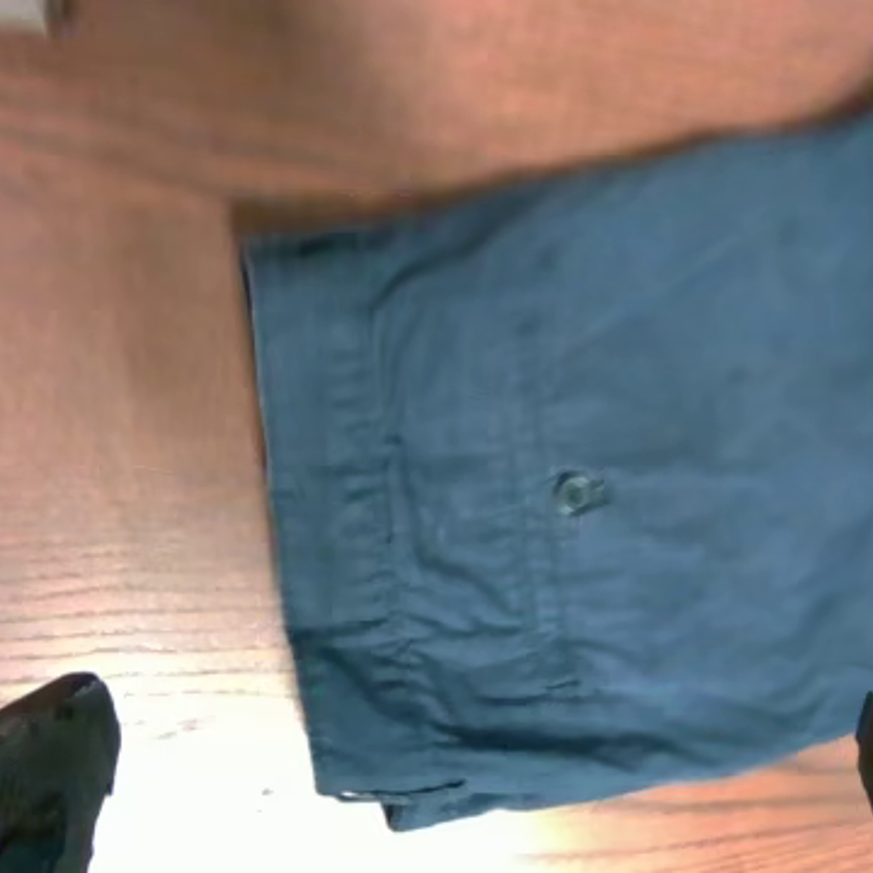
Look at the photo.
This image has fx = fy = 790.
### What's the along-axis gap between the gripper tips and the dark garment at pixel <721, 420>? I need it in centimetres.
around 22.7 centimetres

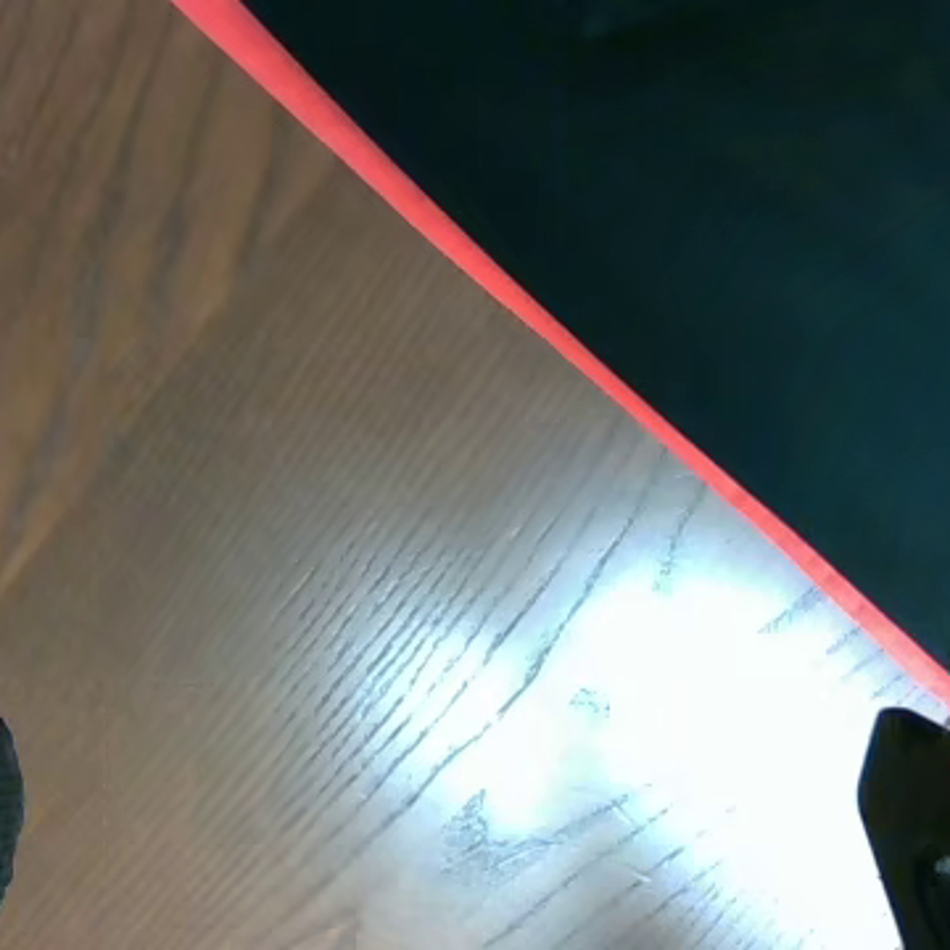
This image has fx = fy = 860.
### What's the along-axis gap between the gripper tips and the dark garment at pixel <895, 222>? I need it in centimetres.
around 19.9 centimetres

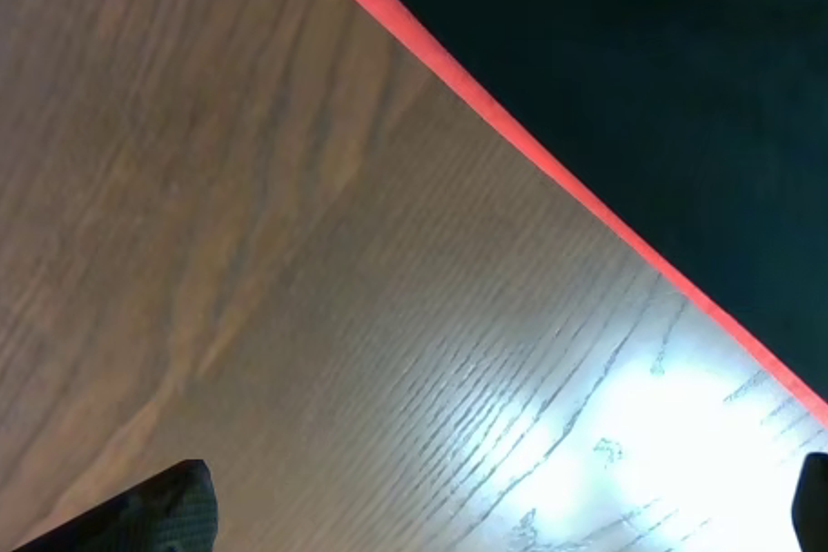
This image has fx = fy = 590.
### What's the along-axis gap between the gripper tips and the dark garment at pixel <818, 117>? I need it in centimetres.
around 19.9 centimetres

